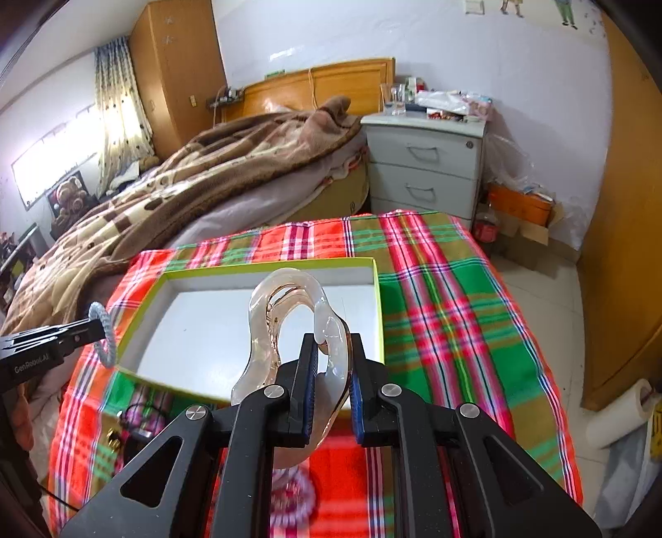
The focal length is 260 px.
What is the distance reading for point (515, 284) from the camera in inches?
32.99

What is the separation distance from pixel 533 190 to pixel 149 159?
280.0 cm

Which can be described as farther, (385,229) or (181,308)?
(385,229)

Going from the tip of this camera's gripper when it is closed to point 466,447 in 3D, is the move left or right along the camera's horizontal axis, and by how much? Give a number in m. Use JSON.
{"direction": "right", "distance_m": 0.034}

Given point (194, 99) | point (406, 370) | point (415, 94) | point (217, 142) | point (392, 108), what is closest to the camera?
point (406, 370)

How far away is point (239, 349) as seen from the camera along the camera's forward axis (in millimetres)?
229

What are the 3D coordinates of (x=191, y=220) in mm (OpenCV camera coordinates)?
(-320, -133, 521)

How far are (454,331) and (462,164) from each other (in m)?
0.65

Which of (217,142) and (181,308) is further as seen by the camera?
(217,142)

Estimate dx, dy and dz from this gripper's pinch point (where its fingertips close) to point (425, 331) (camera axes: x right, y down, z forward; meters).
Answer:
(0.087, 0.012, 0.088)

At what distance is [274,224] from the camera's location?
66.2 centimetres

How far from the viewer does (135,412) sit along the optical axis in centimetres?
17.9

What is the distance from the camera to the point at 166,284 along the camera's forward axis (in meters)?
0.30

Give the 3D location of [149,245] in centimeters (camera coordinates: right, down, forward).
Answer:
(-41.1, -7.4, 47.7)

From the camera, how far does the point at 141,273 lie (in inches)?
13.83

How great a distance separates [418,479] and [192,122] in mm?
2177

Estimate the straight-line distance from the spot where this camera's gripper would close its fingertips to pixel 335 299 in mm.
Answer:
133

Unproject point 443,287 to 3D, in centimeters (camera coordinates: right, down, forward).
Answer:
(12.2, 1.0, 25.2)

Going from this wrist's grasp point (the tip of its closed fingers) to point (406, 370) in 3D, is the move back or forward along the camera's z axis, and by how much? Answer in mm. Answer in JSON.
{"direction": "forward", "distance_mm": 65}

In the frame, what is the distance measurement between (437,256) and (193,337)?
29.3 centimetres

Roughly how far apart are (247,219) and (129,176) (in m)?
2.05

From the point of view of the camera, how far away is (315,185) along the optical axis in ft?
2.35

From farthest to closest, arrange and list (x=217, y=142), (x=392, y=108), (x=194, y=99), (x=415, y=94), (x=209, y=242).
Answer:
1. (x=194, y=99)
2. (x=217, y=142)
3. (x=415, y=94)
4. (x=392, y=108)
5. (x=209, y=242)

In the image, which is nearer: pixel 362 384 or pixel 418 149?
pixel 362 384

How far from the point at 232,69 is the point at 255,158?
1606 millimetres

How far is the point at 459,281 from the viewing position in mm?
251

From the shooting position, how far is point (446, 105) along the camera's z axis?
677 mm
